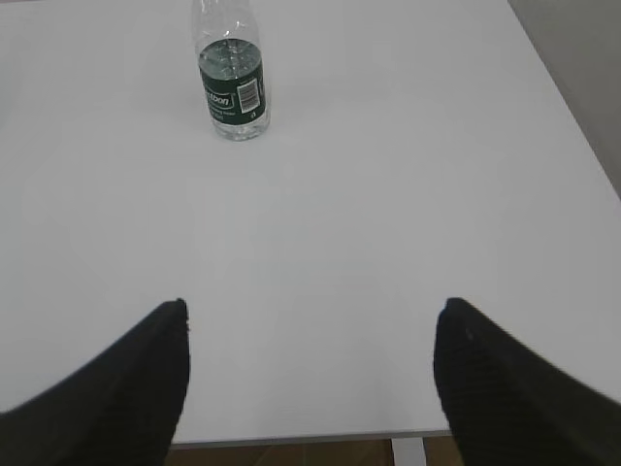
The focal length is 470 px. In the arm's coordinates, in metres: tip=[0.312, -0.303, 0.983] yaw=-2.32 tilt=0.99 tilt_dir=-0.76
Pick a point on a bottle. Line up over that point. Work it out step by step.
Bottle: pixel (231, 74)
Going straight down, the gripper lands at: (297, 439)
Offset right in the image: about -0.057 m
Offset up in the image: about 0.287 m
Image right, in the arm's axes = (cos(yaw), sin(yaw)) = (cos(-2.32), sin(-2.32)) = (-0.681, -0.732)
Image up, in the arm's axes = (-sin(yaw), cos(yaw)) = (0.732, -0.681)
Move = offset right * image right + offset up * image up = -0.057 * (-0.681, -0.732) + 0.287 * (0.732, -0.681) = (0.249, -0.154) m
New position = tip + move = (0.312, -0.303) + (0.249, -0.154) = (0.561, -0.457) m
Length of the move = sqrt(0.249^2 + (-0.154)^2) = 0.293 m
Lined up before moving (within 0.02 m)? 0.293 >= 0.02, so no
